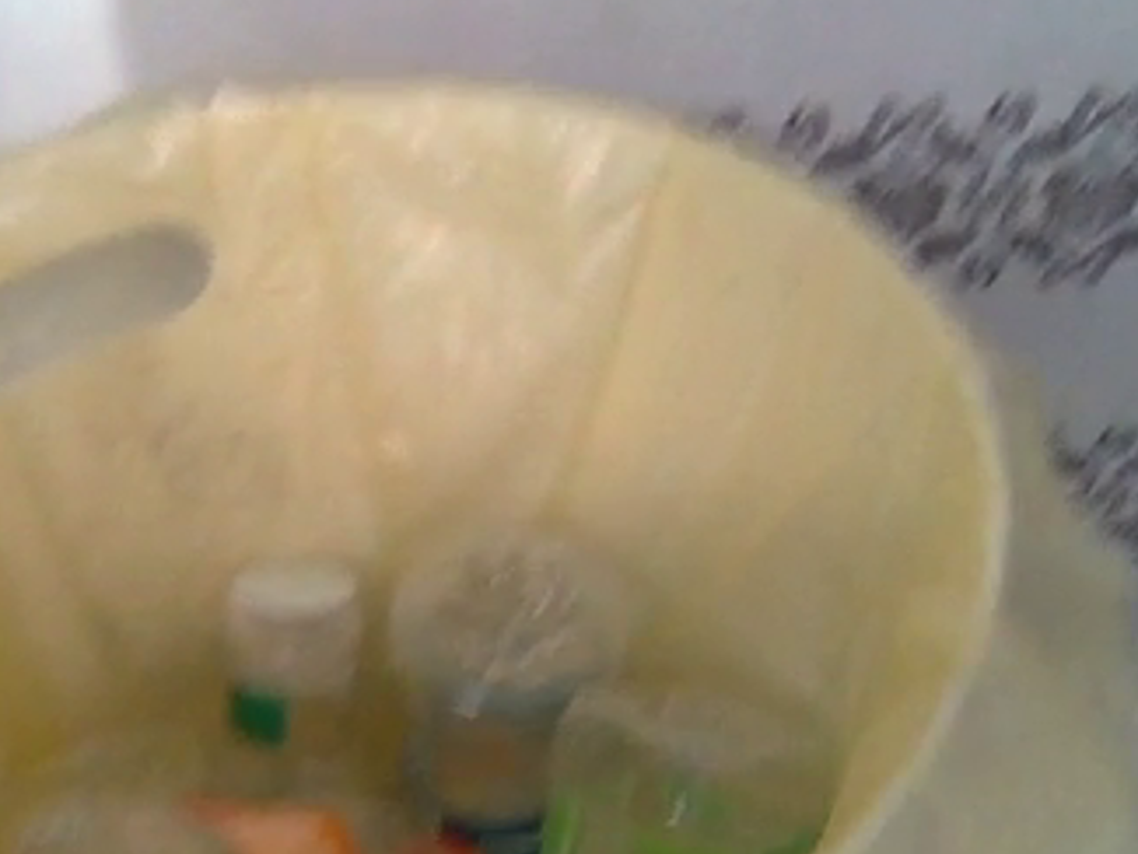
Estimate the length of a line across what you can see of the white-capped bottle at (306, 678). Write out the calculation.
True span ≈ 3.8 cm
Edges: (227, 677), (353, 680)
Span in pixels = √((353 - 227)² + (680 - 677)²) = 126 px
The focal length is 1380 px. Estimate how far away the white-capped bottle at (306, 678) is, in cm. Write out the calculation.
Depth = focal length · true span / span in pixels = 1380 · 3.8 / 126 = 41.6 cm
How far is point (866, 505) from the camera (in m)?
0.274
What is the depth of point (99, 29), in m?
0.427
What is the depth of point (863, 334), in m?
0.269
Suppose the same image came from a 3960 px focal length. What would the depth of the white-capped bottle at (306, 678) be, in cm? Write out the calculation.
Depth = focal length · true span / span in pixels = 3960 · 3.8 / 126 = 119.4 cm
